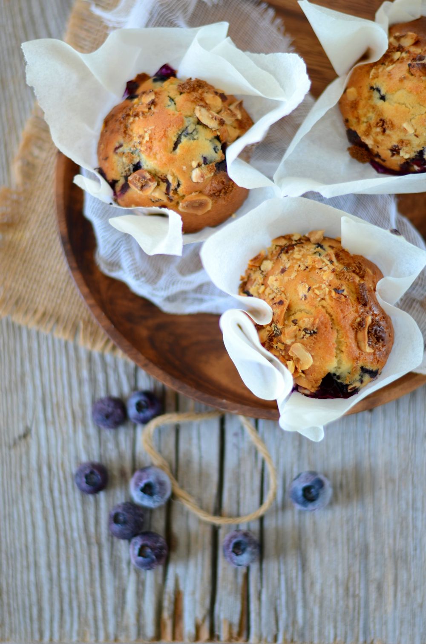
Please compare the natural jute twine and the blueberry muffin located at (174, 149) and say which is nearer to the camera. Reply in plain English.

The natural jute twine and the blueberry muffin located at (174, 149) differ in depth, and the closer of them is the blueberry muffin.

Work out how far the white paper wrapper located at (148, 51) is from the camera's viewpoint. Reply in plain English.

The range from the camera to the white paper wrapper located at (148, 51) is 13.8 inches.

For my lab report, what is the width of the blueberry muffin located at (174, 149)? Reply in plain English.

The blueberry muffin located at (174, 149) is roughly 2.7 inches across.

